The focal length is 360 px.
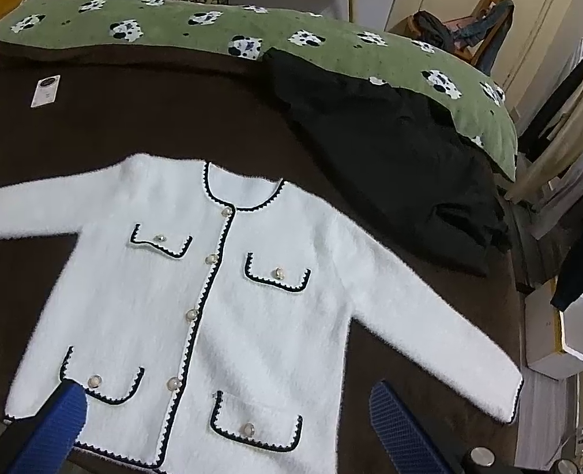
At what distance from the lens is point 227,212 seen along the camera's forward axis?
643 mm

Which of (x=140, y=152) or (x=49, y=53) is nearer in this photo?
(x=140, y=152)

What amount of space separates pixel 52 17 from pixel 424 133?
1196mm

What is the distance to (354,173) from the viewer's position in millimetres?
733

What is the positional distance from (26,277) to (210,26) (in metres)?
0.837

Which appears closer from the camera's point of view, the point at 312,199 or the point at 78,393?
the point at 78,393

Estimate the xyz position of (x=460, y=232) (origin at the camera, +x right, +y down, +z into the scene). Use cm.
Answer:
(34.7, -1.7, 67.1)

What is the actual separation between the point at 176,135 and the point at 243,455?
0.657 meters

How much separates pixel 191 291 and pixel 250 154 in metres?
0.353

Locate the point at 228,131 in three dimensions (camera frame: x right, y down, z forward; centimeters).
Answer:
(-13.8, -24.6, 79.2)

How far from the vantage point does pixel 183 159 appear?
2.352 ft

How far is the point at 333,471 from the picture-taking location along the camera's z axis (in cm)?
40.5

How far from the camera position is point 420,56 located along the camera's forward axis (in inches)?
37.71

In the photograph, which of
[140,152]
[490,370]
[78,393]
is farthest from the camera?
[140,152]

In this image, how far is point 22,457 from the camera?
0.053 meters

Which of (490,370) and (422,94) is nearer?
(490,370)

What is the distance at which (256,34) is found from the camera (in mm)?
890

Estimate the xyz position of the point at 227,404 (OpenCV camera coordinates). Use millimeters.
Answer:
(-81, 225, 438)

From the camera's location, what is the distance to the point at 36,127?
71.2cm

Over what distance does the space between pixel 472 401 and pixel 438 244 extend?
298mm

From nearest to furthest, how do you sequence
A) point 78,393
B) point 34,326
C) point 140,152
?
point 78,393
point 34,326
point 140,152

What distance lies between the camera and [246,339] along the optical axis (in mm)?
504
